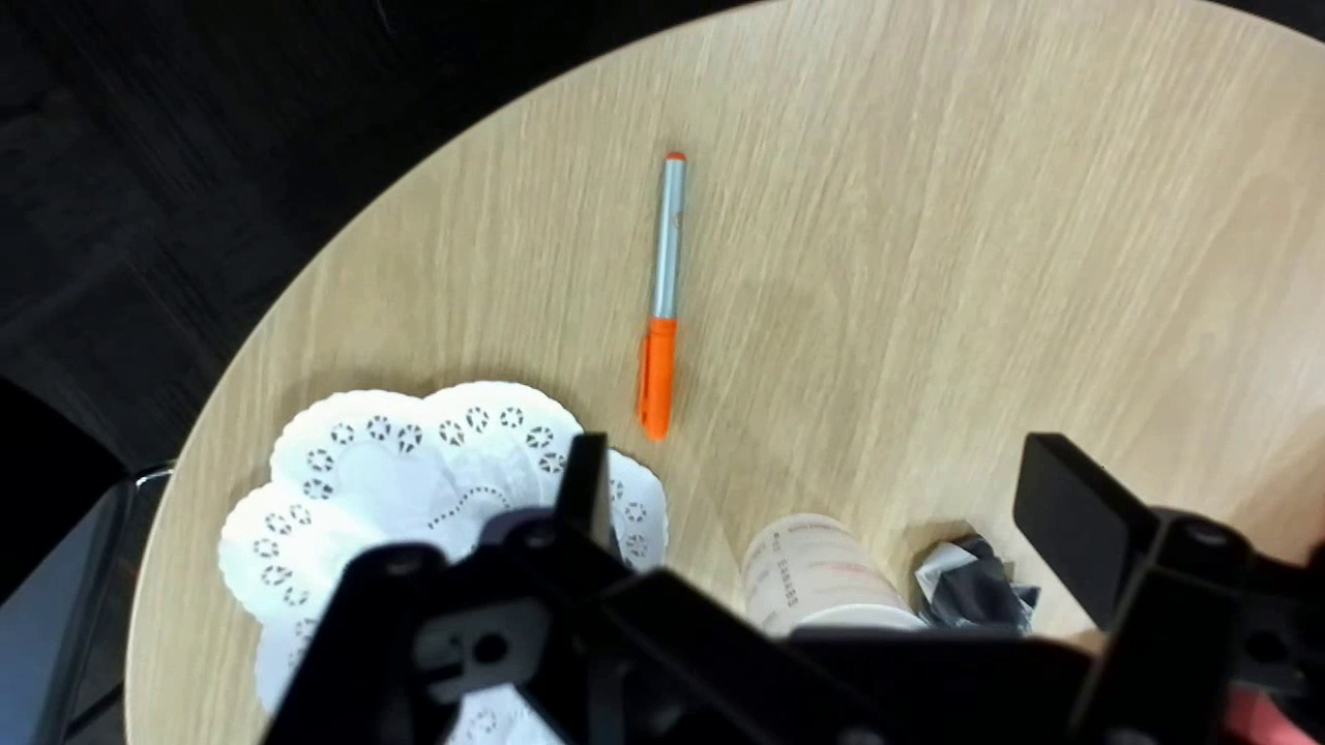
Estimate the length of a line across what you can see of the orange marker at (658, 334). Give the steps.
Actual size ≈ 14.2 cm
Opposite edges: (651, 437), (671, 153)
Size in pixels = √((671 − 651)² + (437 − 153)²) = 285 px
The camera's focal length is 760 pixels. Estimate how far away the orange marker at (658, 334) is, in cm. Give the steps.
Depth = focal length × actual size ÷ size in pixels = 760 × 14.2 ÷ 285 = 37.9 cm
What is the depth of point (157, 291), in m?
1.088
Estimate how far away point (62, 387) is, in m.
1.121
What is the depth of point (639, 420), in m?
0.398
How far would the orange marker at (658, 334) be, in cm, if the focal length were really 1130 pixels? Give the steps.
Depth = focal length × actual size ÷ size in pixels = 1130 × 14.2 ÷ 285 = 56.3 cm
